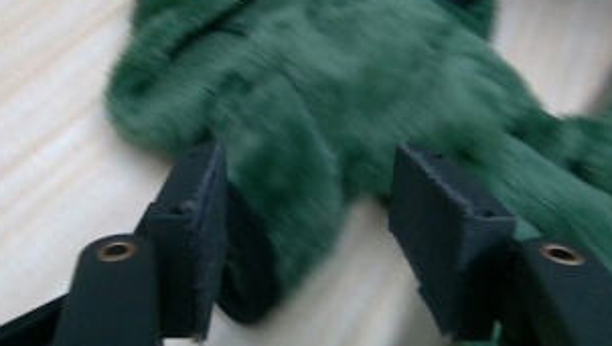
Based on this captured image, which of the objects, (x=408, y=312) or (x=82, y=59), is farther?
(x=82, y=59)

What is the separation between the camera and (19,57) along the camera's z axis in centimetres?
20.1

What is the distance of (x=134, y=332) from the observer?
0.052m

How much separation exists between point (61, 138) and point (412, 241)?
15.6 centimetres

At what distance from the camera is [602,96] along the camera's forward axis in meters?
0.214

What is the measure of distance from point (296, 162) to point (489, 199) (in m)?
0.064

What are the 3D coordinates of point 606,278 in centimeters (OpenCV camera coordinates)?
(4.2, 1.5, 6.6)

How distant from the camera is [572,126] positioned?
0.506 feet

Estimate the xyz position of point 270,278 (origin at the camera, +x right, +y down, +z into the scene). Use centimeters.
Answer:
(-1.1, 3.1, 13.0)

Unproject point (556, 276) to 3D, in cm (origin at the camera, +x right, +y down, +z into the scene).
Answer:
(3.5, 1.5, 6.6)

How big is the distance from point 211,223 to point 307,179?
53 mm

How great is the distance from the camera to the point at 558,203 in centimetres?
13.0

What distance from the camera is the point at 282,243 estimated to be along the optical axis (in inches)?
5.26

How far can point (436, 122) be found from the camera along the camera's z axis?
143 millimetres

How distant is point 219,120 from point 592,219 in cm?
11.8

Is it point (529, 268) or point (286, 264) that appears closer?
point (529, 268)

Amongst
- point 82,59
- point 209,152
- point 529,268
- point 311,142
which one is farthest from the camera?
point 82,59

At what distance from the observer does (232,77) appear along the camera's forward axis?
152mm

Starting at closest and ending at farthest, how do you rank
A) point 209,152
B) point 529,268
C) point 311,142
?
point 529,268, point 209,152, point 311,142

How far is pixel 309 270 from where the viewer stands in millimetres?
148

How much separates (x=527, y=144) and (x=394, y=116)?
0.153 feet

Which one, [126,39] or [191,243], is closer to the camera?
[191,243]

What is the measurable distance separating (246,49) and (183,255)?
10.2 centimetres
